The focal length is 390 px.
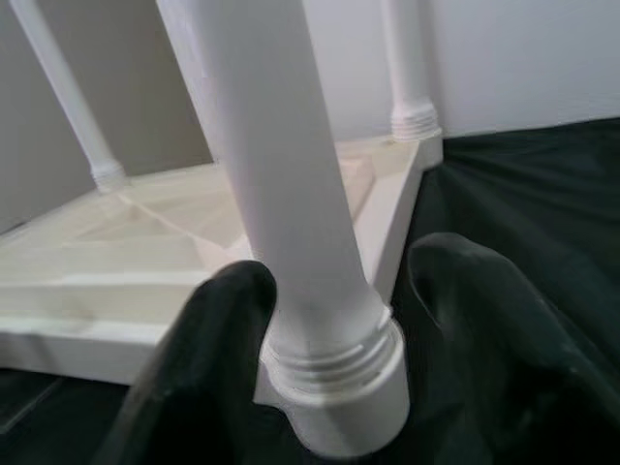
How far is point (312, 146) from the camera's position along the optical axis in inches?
4.79

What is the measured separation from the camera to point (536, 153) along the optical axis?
16.81 inches

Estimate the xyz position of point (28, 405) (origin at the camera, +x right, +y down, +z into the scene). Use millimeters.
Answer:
(-141, 89, 196)

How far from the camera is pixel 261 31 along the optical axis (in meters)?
0.11

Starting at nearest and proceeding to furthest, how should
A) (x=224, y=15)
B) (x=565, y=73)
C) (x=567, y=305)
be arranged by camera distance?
(x=224, y=15), (x=567, y=305), (x=565, y=73)

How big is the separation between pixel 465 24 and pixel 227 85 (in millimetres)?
395

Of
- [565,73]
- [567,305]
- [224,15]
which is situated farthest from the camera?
[565,73]

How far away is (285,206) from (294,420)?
82 mm

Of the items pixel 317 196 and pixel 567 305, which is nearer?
pixel 317 196

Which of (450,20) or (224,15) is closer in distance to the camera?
(224,15)

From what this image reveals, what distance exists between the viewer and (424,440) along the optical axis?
13.9cm

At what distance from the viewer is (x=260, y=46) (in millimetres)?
110

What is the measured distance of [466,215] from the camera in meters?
0.32

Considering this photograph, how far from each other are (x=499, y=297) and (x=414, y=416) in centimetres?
10.4

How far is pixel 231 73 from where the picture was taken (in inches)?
4.39

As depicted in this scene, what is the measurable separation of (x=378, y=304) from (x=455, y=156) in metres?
0.36

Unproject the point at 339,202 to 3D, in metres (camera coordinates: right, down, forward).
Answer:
(0.010, -0.008, 0.131)

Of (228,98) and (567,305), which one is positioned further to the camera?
(567,305)

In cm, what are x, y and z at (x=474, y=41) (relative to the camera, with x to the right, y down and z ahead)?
(17.3, -19.8, 41.6)

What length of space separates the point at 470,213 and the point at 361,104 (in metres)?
0.22

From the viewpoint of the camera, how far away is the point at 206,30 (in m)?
0.11

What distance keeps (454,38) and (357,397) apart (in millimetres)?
413

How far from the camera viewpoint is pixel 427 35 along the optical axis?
0.43 m
